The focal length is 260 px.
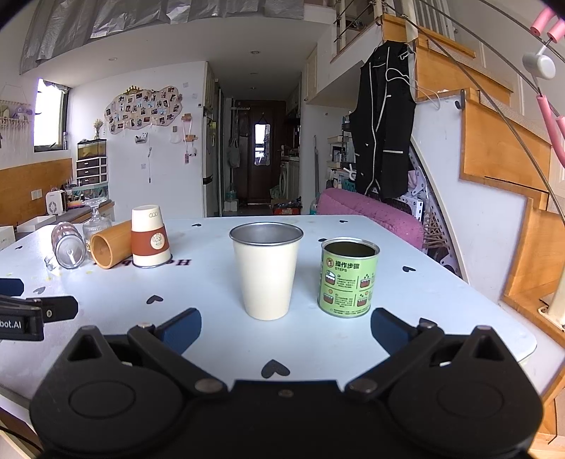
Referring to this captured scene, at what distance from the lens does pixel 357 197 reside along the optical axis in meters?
1.046

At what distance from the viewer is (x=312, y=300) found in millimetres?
356

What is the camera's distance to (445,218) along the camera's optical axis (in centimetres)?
66.7

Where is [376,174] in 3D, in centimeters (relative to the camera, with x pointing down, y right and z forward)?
(-28.7, 35.9, 100.1)

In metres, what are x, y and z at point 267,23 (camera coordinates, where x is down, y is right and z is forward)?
(-1.629, -0.151, 1.410)

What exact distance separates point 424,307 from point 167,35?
2340mm

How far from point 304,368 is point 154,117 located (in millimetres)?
2846

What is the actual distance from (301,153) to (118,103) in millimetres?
2140

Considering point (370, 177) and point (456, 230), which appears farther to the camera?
point (370, 177)

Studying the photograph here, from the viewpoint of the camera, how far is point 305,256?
50.8cm

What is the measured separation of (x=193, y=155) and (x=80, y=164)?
1.316m

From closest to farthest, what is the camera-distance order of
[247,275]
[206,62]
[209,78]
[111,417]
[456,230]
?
[111,417] → [247,275] → [456,230] → [206,62] → [209,78]

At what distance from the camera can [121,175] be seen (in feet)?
7.755

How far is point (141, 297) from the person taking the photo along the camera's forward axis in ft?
1.106

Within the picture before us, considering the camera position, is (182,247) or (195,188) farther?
(195,188)

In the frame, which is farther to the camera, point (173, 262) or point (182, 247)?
point (182, 247)

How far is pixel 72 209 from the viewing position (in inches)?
74.96

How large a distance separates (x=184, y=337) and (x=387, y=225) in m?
0.750

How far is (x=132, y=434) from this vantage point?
0.034 meters

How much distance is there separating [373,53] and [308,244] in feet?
3.205

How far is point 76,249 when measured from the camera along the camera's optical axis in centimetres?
39.6

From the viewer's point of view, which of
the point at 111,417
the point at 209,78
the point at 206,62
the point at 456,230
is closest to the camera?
the point at 111,417

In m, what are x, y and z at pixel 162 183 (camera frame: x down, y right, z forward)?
(-0.647, -1.321, 2.483)
